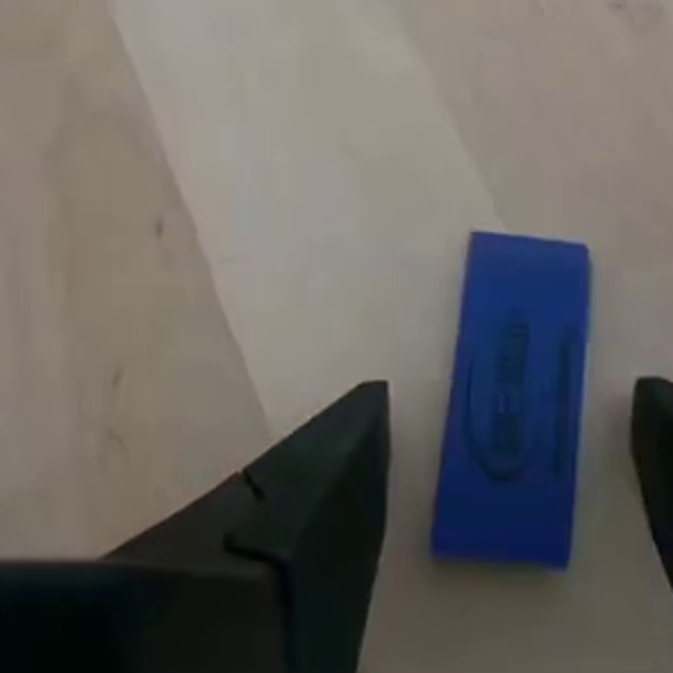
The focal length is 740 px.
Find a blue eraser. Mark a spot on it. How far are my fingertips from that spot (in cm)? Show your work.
Where the fingertips would meet: pixel (508, 409), depth ≈ 10.9 cm
Blue eraser: pixel (517, 394), depth ≈ 10.5 cm
Ahead = object depth − fingertip depth = 10.5 − 10.9 = -0.4 cm
Right of the fingertips ≈ 0.1 cm
Down from the fingertips ≈ -0.3 cm
Distance = √(ahead² + right² + down²) = √((-0.4)² + 0.1² + (-0.3)²) = 0.5 cm
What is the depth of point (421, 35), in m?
0.130
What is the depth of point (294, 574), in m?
0.061
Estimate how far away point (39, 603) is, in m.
0.035
